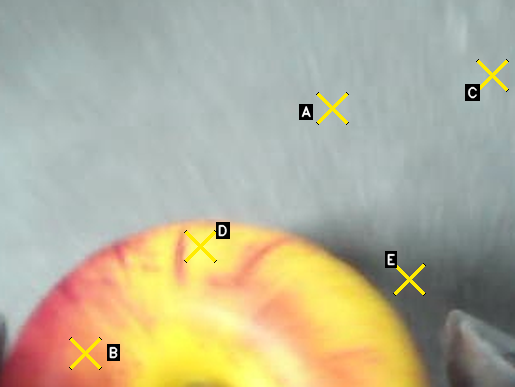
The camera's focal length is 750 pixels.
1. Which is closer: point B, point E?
Point B.
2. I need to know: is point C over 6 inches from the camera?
Yes.
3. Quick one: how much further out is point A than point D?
3.1 inches.
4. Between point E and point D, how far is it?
3.1 inches.
